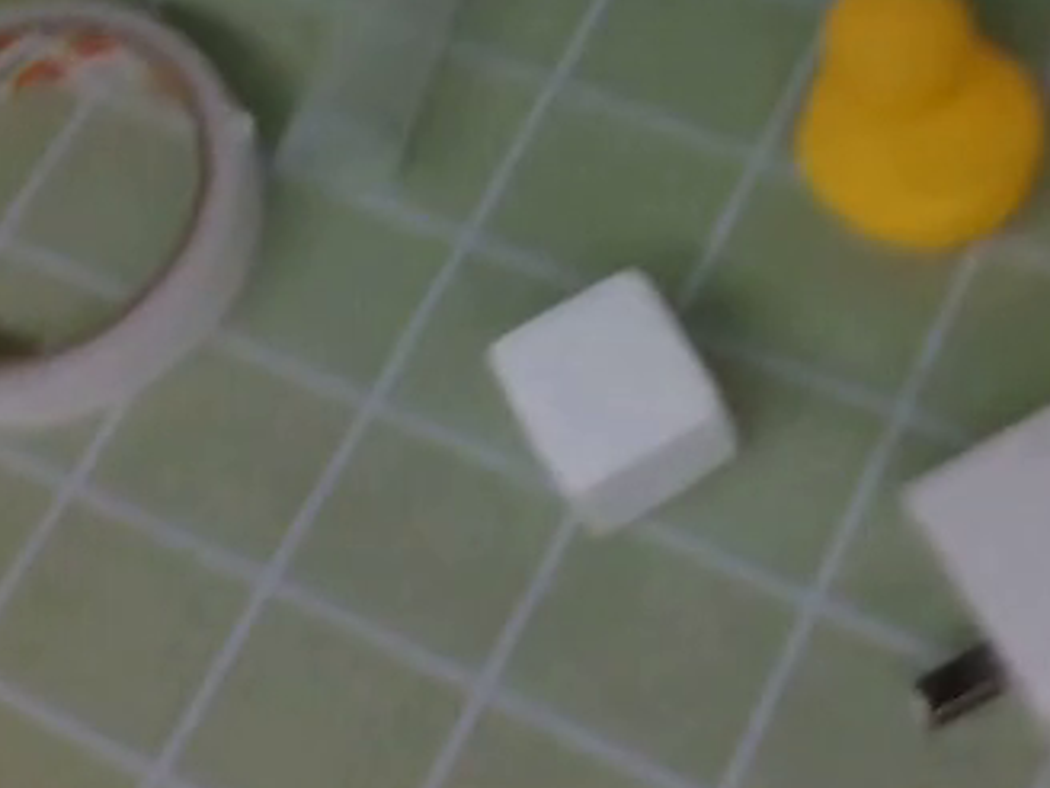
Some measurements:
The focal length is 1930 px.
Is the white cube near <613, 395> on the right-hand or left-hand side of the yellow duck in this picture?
left
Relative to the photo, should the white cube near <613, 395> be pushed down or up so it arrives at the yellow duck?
up
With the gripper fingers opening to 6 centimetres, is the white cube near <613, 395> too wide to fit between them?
nope
